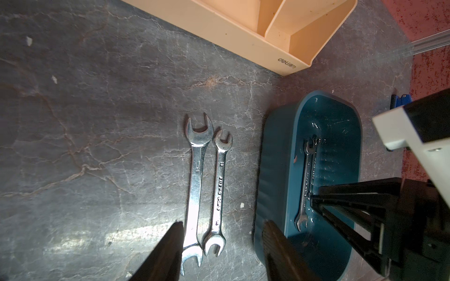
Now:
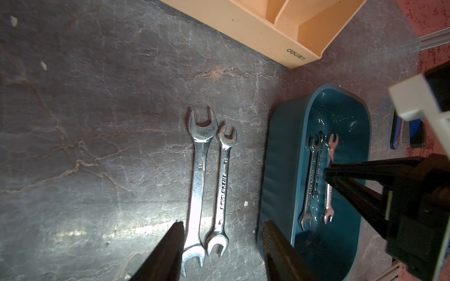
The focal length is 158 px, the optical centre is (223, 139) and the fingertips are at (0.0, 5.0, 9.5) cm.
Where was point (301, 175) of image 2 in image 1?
[294, 178]
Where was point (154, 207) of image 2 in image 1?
[154, 208]
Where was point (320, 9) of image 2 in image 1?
[309, 20]
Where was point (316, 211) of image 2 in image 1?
[312, 213]
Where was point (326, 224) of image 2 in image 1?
[322, 226]
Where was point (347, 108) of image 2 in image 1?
[339, 112]
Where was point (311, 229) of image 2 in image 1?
[307, 230]
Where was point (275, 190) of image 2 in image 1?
[270, 192]
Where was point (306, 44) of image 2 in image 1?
[295, 53]
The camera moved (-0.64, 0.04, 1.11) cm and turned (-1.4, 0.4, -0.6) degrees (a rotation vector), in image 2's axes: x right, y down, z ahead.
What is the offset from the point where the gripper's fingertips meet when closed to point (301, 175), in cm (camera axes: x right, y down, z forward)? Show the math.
Match in image 1: (294, 178)
Lens distortion: small
With the camera's turn undone = (294, 178) rotated by (1.4, -0.4, 0.6) degrees = (292, 175)
Parallax in x = 292 - 301 = -9 px, too small to triangulate
Depth by eye ≈ 26.8 cm
Right of the camera ≈ 13.4 cm
Down from the camera ≈ 5.7 cm
Offset = (right, down, depth) - fingertips = (13.4, 5.7, 26.8) - (0.0, 5.0, 9.5) = (13.4, 0.7, 17.3) cm
Between the fingers? no
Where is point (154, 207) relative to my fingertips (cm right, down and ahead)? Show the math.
Match in image 1: (154, 208)
Lens distortion: small
With the camera's turn undone = (154, 208) rotated by (1.4, -0.4, 0.6) degrees = (153, 203)
Parallax in y = 203 - 207 = -4 px, too small to triangulate
Depth by eye ≈ 15.9 cm
Right of the camera ≈ -6.9 cm
Down from the camera ≈ 6.4 cm
Offset = (right, down, depth) - fingertips = (-6.9, 6.4, 15.9) - (0.0, 5.0, 9.5) = (-6.9, 1.4, 6.4) cm
Between the fingers? no
